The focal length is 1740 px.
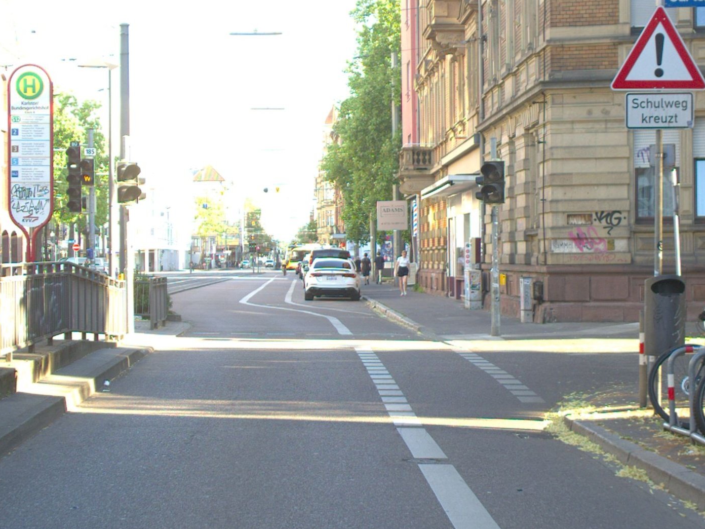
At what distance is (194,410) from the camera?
16787mm

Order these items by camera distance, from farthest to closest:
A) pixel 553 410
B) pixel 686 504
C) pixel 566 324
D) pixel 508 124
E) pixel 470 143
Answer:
pixel 470 143 → pixel 508 124 → pixel 566 324 → pixel 553 410 → pixel 686 504

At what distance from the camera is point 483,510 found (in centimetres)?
1052

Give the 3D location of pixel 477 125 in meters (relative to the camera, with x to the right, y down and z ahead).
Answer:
(3.70, -4.06, 51.32)

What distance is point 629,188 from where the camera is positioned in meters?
34.0

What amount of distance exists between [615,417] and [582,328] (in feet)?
53.3

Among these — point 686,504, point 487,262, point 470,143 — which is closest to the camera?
point 686,504

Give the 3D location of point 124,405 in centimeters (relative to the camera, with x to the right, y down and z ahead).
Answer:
(-227, 140, 1725)

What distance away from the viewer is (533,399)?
18.4 meters

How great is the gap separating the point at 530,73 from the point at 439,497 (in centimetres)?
2902

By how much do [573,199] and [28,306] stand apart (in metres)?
18.7

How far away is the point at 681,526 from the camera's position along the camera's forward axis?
9958 millimetres

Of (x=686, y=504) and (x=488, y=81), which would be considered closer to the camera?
(x=686, y=504)

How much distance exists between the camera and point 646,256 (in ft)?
111

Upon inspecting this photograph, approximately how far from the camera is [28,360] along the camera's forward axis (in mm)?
17467

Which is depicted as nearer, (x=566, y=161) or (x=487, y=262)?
(x=566, y=161)

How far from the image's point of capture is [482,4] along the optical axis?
47.7m

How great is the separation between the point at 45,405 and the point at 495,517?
6301 millimetres

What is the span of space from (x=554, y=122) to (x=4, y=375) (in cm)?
2206

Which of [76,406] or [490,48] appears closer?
[76,406]

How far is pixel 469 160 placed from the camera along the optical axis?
178 ft

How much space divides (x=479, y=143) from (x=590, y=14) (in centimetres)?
1743

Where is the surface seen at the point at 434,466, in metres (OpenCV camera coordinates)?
(0.60, 1.47, 12.73)
